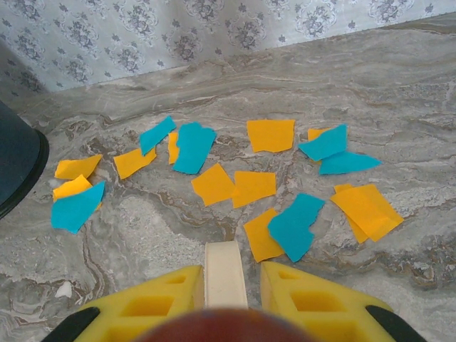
<question>A robot ignoring depth compares the image sizes of the pale cream flat bar at (225,259) and the paper scraps at (255,188). Would it overestimate or underestimate the true size of the pale cream flat bar at (225,259) relative to the paper scraps at (255,188)?</question>
<answer>Overestimate</answer>
<question>If the camera focused exactly on the paper scraps at (255,188), would the pale cream flat bar at (225,259) be blurred because it lies behind the focus or in front of the focus?</question>
<answer>In front of the focus</answer>
